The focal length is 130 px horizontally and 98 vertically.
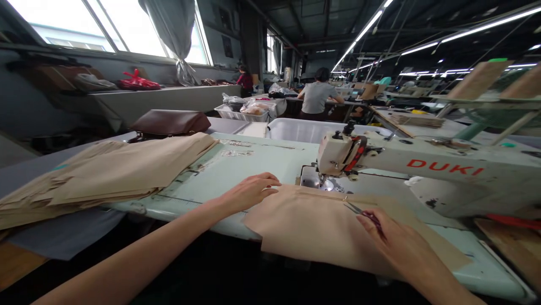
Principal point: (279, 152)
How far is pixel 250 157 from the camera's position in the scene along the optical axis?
0.517 meters

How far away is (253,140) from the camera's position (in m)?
0.652

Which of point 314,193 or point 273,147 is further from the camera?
point 273,147

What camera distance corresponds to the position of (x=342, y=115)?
2.301 meters

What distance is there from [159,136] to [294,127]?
1.022m

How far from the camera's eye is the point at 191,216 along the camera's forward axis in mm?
204

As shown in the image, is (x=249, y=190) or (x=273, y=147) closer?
(x=249, y=190)

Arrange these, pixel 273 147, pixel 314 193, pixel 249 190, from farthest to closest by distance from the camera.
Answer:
pixel 273 147, pixel 314 193, pixel 249 190

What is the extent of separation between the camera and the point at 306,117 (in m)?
1.817

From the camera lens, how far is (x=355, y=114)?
336.3 centimetres

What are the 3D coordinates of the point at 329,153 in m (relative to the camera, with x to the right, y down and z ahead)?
(0.102, 0.004, 0.269)

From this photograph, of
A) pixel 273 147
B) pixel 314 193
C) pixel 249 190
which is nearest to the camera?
pixel 249 190

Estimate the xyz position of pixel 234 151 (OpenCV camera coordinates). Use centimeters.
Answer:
(-19.1, -0.2, 55.3)

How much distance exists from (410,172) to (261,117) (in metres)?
1.431

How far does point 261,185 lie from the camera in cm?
25.7

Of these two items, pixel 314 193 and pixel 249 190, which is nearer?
pixel 249 190

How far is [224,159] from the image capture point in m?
0.500

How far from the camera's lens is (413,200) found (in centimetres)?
36.3

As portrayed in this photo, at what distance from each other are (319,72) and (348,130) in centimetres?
171.9

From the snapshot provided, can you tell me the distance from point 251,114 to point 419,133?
4.739ft

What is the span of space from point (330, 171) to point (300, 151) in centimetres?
26.9

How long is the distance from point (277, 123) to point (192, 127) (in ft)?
2.295

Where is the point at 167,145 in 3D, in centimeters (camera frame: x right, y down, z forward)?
(-42.0, -2.8, 48.6)
